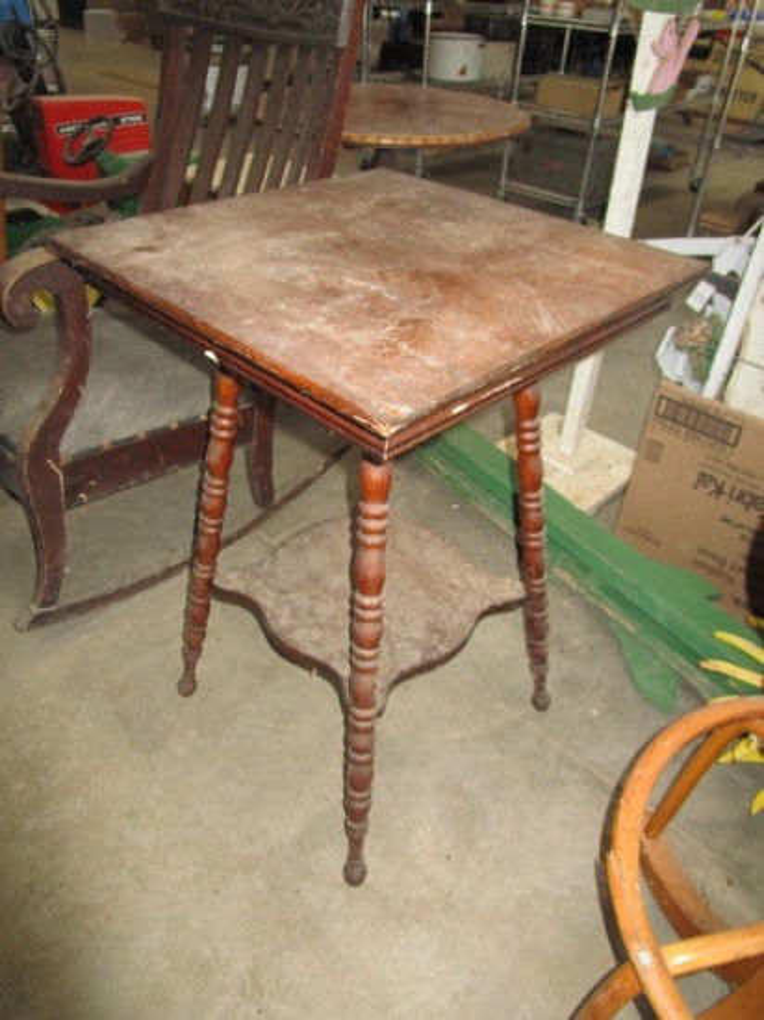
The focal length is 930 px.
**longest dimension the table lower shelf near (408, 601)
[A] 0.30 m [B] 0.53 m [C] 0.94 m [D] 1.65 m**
B

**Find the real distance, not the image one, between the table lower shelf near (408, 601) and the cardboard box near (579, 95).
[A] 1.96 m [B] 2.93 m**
B

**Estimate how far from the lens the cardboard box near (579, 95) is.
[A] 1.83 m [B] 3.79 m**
B

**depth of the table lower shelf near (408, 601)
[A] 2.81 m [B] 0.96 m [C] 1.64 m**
C

